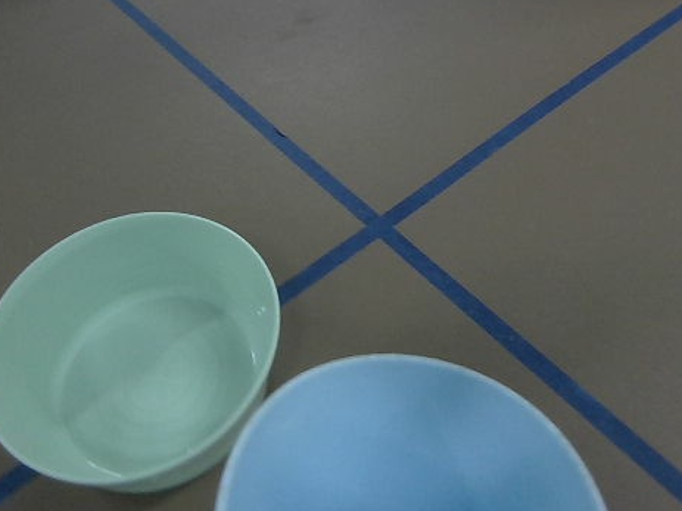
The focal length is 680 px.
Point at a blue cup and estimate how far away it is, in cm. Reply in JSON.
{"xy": [414, 460], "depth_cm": 18.0}
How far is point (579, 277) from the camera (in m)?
0.329
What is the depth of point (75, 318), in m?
0.315
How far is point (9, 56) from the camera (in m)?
0.481
